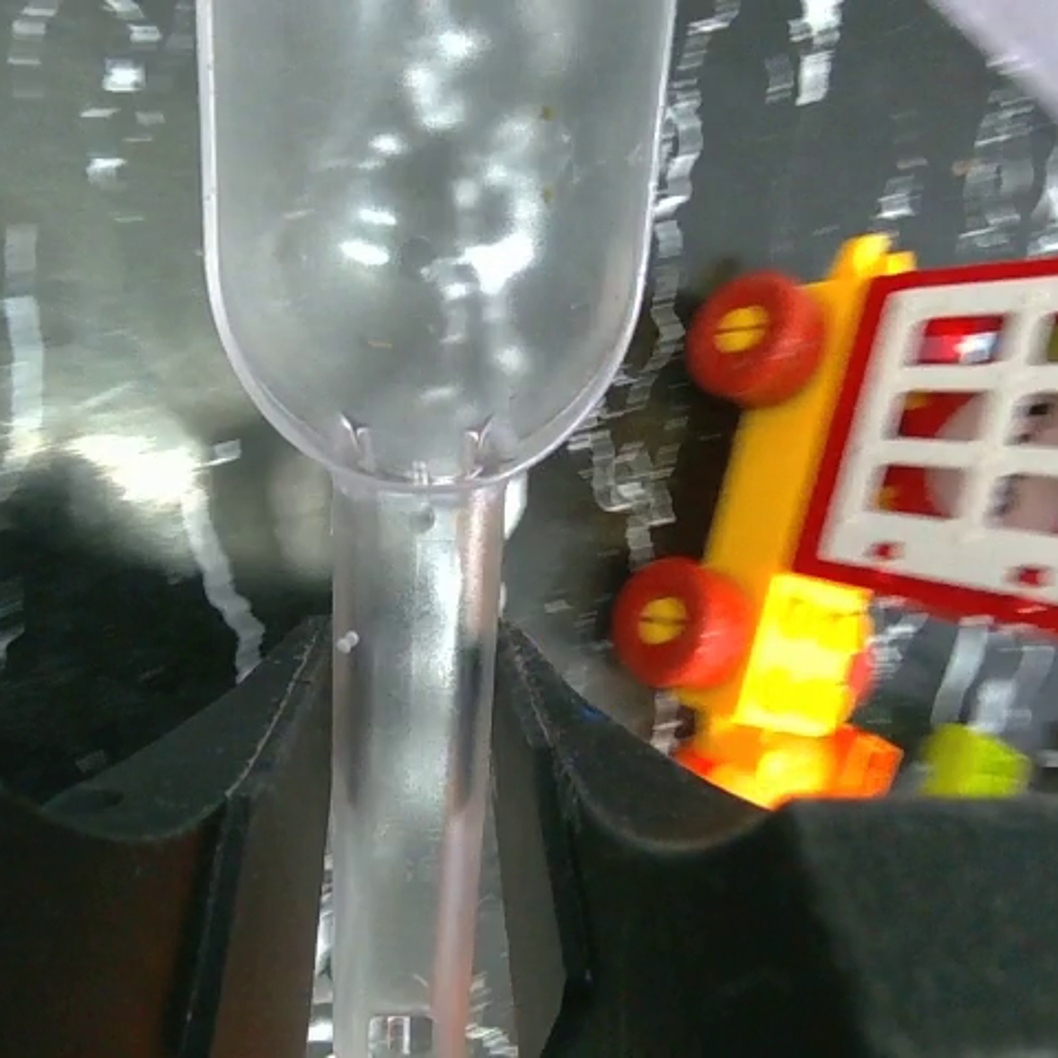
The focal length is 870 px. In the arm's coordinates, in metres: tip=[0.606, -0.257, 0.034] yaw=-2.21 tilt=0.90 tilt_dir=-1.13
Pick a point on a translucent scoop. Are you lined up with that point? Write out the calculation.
Translucent scoop: at (430, 166)
Where the gripper would land, going straight down: (384, 630)
Gap right in the picture ≈ -0.008 m, ignoring height (the point only appears right of the landing spot because of the viewpoint)
Gap up in the picture ≈ 0.073 m
Picture right, in the arm's axes = (cos(yaw), sin(yaw)) = (cos(-2.21), sin(-2.21)) = (-0.597, -0.803)
Picture up, in the arm's axes = (-sin(yaw), cos(yaw)) = (0.803, -0.597)
Move = gap right × picture right + gap up × picture up = -0.008 × (-0.597, -0.803) + 0.073 × (0.803, -0.597) = (0.063, -0.037) m
New position = tip + move = (0.606, -0.257) + (0.063, -0.037) = (0.669, -0.294) m
Distance to move = √(0.063² + (-0.037)²) = 0.073 m
Lined up (within 0.02 m)? 0.073 ≥ 0.02, so no
